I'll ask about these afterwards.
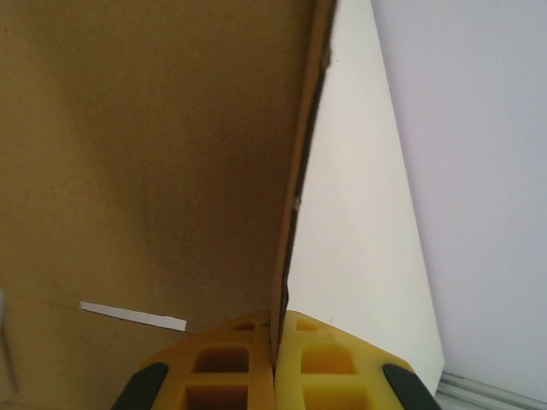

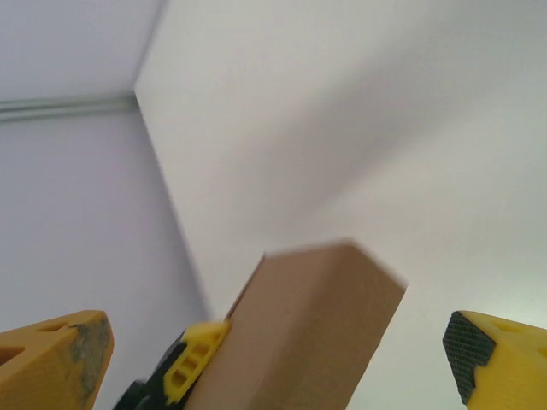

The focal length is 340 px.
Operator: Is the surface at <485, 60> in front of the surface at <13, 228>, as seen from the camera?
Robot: Yes
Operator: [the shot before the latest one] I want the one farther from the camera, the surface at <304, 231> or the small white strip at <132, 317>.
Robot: The surface at <304, 231>
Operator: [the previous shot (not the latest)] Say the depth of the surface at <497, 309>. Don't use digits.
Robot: Forty-eight centimetres
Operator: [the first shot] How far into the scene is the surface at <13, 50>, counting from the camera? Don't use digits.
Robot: Thirteen centimetres
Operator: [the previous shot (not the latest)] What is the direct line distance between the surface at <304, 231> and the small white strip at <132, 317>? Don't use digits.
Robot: Fifteen centimetres
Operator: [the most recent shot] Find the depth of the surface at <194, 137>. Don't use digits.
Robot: Fifty-seven centimetres
